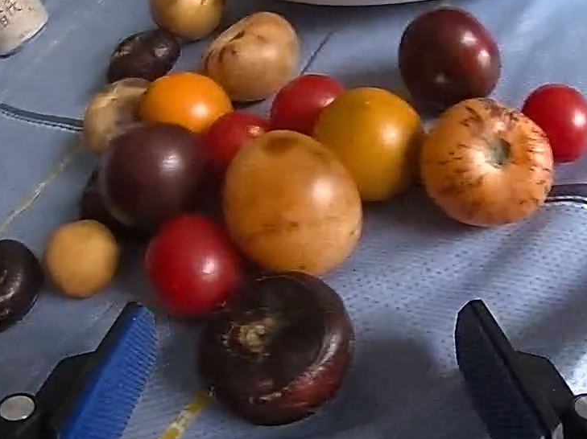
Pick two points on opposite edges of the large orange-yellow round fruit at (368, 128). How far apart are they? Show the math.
Real size ≈ 3.6 cm
Endpoints: (341, 94), (411, 182)
Size in the image = sqrt((411 - 341)^2 + (182 - 94)^2) = 112 px
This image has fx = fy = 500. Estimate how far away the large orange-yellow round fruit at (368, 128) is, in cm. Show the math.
Distance from the camera = focal length * real size / size in the image = 500 * 3.6 / 112 = 16.1 cm
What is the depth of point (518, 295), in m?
0.131
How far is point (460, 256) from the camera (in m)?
0.146
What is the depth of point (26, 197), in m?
0.231
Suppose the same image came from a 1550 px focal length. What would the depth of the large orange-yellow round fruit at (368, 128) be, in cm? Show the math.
Distance from the camera = focal length * real size / size in the image = 1550 * 3.6 / 112 = 49.8 cm
